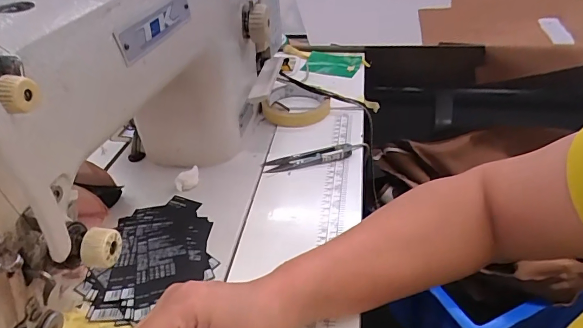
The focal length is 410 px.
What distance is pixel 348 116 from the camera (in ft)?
1.767

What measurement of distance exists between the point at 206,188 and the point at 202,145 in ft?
0.167

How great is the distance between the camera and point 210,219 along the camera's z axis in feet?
1.309

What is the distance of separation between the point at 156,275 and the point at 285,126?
0.813ft

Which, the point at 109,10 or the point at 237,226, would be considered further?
the point at 237,226

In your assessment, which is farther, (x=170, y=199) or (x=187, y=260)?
(x=170, y=199)

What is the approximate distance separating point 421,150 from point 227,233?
0.427 meters

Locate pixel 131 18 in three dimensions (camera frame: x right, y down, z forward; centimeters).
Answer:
(-10.3, -9.3, 26.3)

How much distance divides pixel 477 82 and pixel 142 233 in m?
0.582

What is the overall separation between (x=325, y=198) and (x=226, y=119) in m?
0.146

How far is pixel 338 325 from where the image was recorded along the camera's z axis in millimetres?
304

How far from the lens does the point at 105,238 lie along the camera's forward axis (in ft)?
0.678

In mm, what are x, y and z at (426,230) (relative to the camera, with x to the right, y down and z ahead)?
(99, 49, 301)

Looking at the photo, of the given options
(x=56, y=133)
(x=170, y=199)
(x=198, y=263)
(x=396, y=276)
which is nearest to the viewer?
(x=56, y=133)

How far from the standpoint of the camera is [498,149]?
72.0 centimetres

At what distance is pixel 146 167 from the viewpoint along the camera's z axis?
476 mm

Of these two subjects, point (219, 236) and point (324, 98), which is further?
point (324, 98)

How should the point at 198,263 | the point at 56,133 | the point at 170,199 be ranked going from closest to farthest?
the point at 56,133
the point at 198,263
the point at 170,199

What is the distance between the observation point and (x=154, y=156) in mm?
462

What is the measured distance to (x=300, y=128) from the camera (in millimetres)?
520

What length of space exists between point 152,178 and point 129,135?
0.077m

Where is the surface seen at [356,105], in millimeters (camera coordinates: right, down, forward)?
(86, -78, 549)

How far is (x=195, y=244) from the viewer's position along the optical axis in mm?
370
